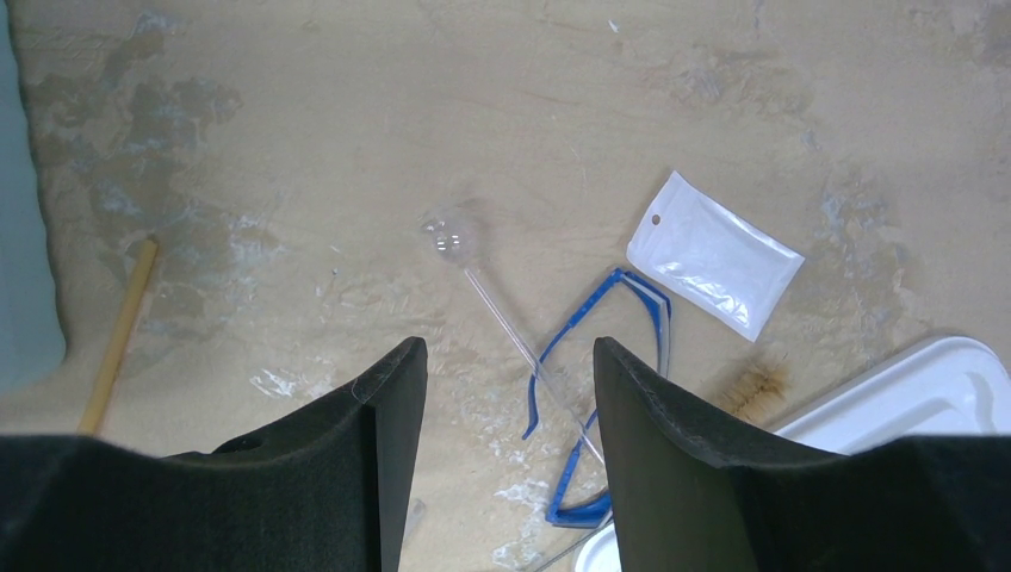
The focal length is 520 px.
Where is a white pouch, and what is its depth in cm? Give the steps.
Pixel: (700, 250)
Edge pixels: (646, 213), (776, 301)
Size in the image = √((776 - 646)² + (301 - 213)²) = 157 px
True size ≈ 9.5 cm
Distance = focal length × true size / size in the image = 520 × 9.5 / 157 = 31.5 cm
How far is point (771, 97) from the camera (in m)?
0.31
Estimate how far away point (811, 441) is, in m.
0.30
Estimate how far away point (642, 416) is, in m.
0.09
